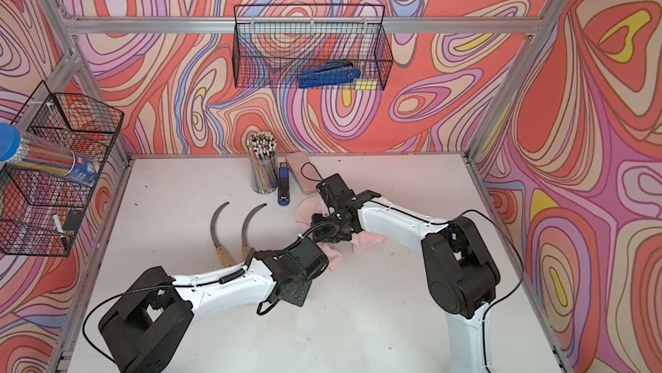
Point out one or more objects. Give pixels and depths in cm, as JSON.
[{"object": "blue cap pencil tube", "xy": [52, 157], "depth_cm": 70.6}, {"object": "cup of coloured pencils", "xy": [264, 177], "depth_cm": 107.6}, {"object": "blue stapler", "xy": [283, 169], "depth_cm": 115.2}]
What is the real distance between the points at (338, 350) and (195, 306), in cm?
49.6
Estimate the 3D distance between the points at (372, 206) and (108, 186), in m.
0.874
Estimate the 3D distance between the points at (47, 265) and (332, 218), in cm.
68.9
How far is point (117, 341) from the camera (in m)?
0.461
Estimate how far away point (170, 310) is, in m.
0.455
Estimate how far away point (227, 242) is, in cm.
100.5
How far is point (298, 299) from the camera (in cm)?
78.7
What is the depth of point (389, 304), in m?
0.900
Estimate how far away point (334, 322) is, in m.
0.879
